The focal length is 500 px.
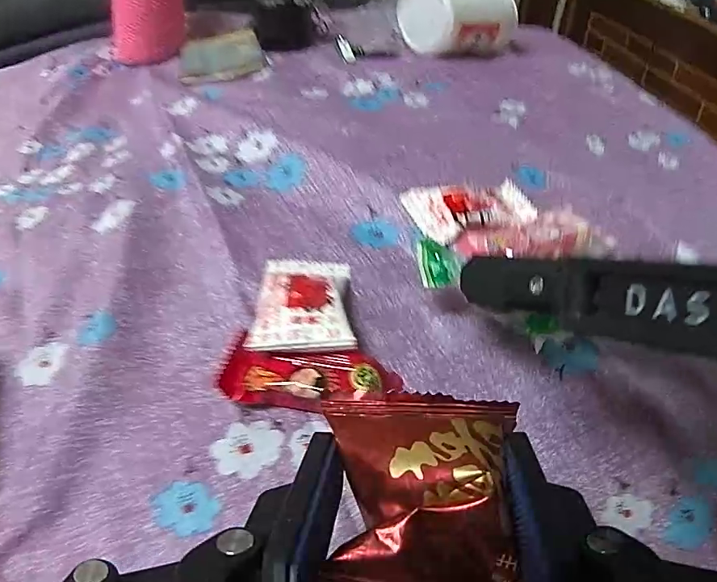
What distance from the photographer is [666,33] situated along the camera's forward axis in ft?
2.861

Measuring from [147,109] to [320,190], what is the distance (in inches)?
7.84

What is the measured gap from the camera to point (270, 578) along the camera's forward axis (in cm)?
6.8

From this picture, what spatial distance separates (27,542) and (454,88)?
1.441 feet

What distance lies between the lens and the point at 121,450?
16.3 centimetres

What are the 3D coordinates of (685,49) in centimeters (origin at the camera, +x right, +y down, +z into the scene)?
(70.2, -55.5, 82.7)

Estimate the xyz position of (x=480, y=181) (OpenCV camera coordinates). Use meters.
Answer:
(0.076, -0.070, 0.303)

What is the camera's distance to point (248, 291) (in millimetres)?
221

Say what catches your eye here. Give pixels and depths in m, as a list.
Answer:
- dark red snack packet (436,500): 0.099 m

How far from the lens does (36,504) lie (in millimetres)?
142

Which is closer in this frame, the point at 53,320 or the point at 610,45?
the point at 53,320

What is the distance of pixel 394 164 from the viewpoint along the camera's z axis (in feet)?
1.007

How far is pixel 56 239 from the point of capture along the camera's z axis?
9.62 inches

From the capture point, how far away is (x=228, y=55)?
43.9cm

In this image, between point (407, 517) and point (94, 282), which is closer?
point (407, 517)

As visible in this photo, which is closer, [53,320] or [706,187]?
[53,320]

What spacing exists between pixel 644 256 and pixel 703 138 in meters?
0.250
